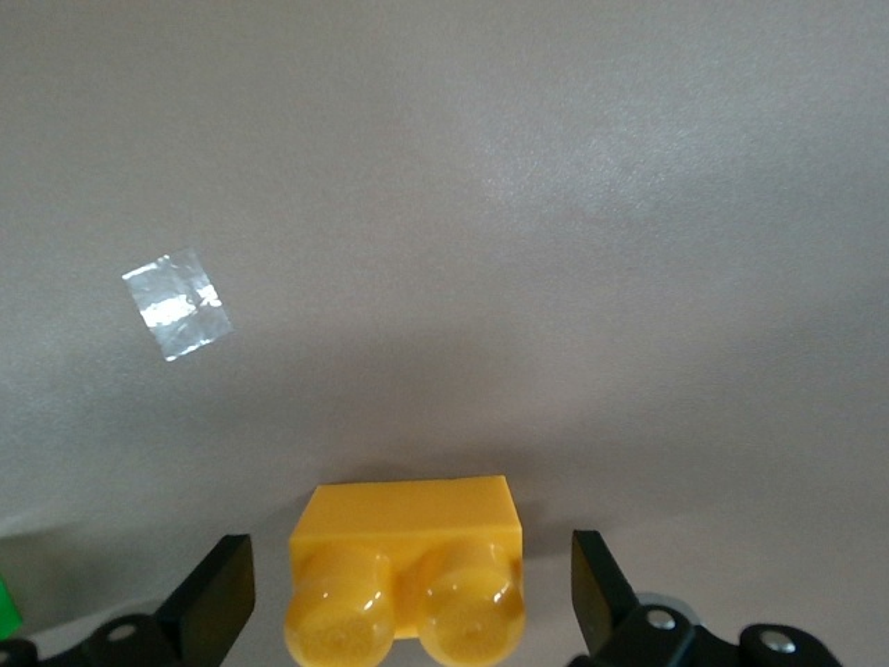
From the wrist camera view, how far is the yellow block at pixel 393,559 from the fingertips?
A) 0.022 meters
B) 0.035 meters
A) 0.022 meters
